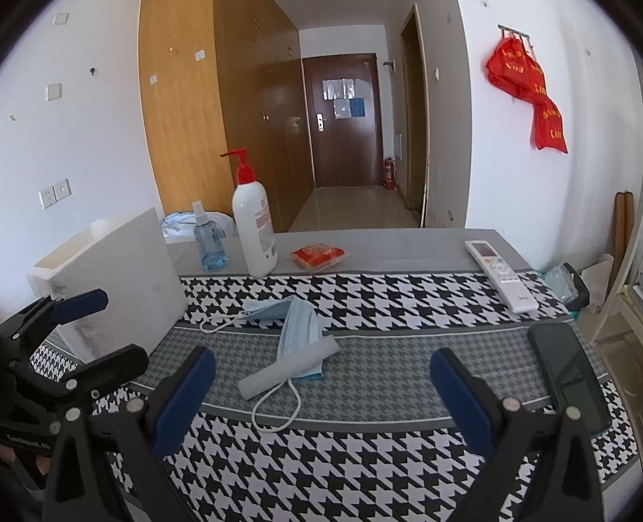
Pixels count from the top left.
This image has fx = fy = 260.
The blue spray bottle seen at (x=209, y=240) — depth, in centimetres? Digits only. 42.5
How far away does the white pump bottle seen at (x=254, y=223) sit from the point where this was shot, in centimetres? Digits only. 36.6
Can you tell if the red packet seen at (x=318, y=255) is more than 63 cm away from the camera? nope
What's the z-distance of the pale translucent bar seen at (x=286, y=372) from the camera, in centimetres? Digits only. 23.2
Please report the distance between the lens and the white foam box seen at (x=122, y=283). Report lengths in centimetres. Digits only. 23.3
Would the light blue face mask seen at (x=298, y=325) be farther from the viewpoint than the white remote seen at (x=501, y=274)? nope
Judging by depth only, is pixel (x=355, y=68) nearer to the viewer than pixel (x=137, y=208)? nope
